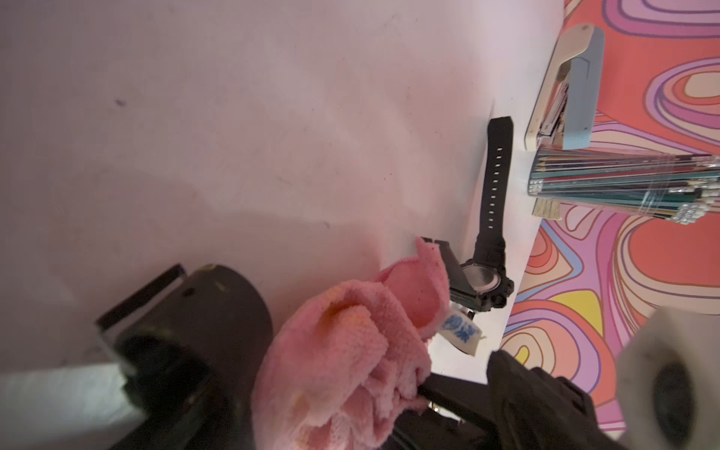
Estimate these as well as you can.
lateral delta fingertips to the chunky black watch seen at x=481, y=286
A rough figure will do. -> The horizontal offset in the image from the tool tip to the chunky black watch seen at x=481, y=286 is 10 centimetres to the right.
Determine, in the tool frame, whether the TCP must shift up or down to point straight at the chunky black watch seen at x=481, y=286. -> In the gripper's frame, the vertical direction toward the chunky black watch seen at x=481, y=286 is down.
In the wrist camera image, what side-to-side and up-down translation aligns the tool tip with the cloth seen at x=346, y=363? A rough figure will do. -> The alignment correction needed for the cloth seen at x=346, y=363 in the gripper's frame is 1 centimetre to the left and 1 centimetre up.
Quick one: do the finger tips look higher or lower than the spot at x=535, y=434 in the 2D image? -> The finger tips are higher in the 2D image.
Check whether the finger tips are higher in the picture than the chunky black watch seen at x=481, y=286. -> No.
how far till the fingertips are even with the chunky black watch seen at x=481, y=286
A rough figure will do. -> The approach depth from the fingertips to the chunky black watch seen at x=481, y=286 is about 11 centimetres.
